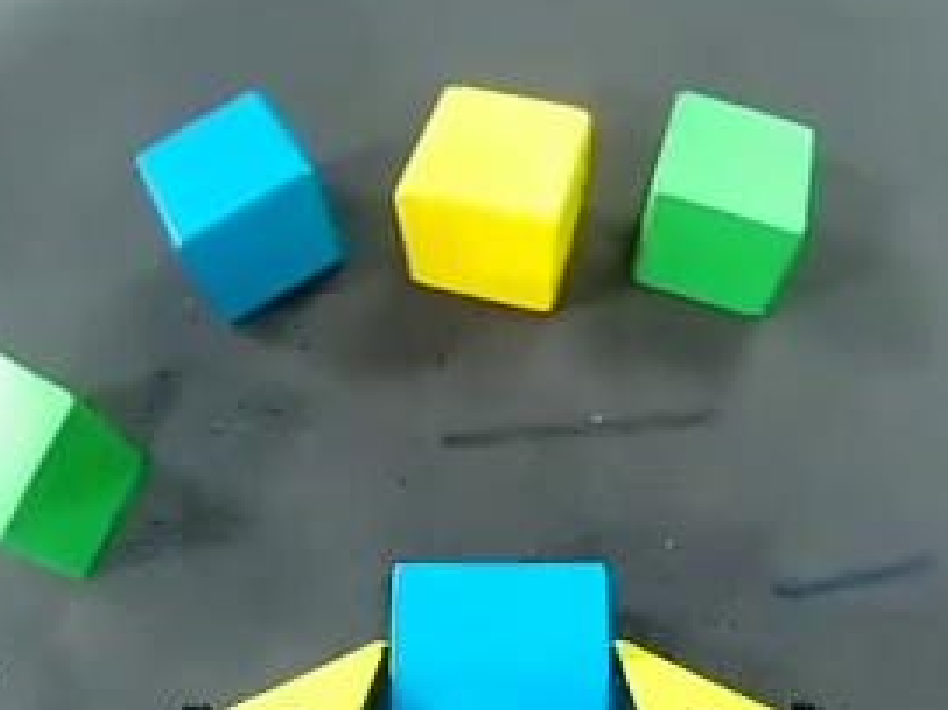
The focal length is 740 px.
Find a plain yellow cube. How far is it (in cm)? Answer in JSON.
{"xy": [491, 183], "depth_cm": 12.8}
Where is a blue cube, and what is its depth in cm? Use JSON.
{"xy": [498, 645], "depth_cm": 9.2}
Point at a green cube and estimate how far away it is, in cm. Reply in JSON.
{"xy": [19, 459], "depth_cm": 10.4}
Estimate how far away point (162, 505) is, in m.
0.131
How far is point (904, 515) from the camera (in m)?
0.133
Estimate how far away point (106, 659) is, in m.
0.118
